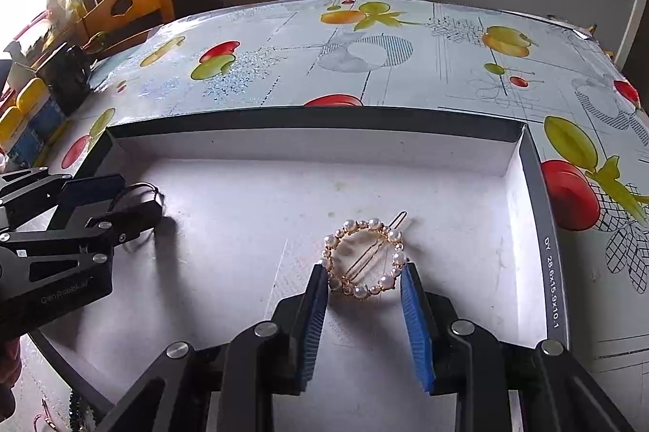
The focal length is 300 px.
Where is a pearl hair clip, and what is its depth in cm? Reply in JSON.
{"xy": [388, 235], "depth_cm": 13.8}
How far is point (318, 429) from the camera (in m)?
0.094
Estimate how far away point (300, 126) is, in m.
0.155
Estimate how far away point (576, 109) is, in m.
0.199
